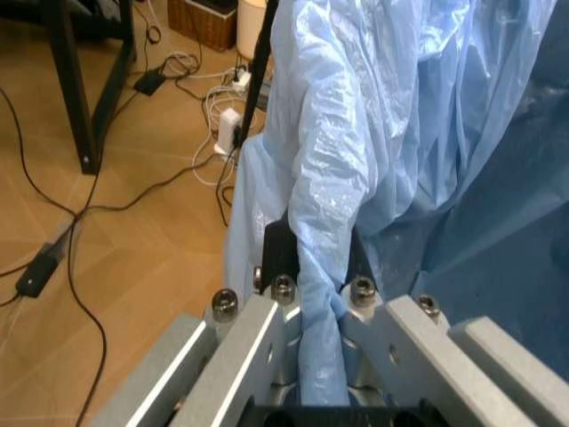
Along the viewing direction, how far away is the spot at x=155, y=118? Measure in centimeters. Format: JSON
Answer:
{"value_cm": 134.0}
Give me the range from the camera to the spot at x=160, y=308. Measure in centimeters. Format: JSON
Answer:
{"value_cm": 87.9}
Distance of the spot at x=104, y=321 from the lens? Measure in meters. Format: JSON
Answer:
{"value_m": 0.819}
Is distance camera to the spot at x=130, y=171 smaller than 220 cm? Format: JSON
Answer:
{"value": true}
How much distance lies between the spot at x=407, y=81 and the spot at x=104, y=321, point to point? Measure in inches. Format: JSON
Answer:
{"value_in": 36.8}
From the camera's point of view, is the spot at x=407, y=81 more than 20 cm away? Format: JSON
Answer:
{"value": false}
